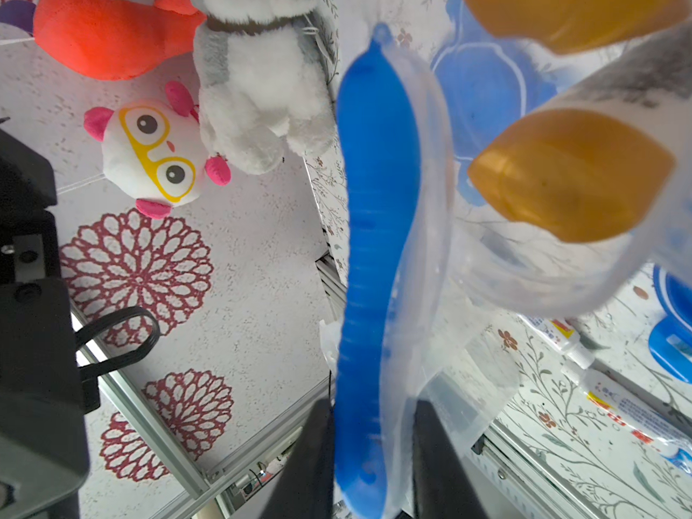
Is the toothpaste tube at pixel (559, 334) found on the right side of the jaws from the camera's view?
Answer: yes
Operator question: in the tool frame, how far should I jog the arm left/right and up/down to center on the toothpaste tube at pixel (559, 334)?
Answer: right: 5.0 inches and down: 3.6 inches
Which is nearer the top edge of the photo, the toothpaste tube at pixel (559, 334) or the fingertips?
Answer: the toothpaste tube at pixel (559, 334)
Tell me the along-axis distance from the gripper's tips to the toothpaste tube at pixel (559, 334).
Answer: 5.0 inches
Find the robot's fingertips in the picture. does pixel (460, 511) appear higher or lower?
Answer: lower
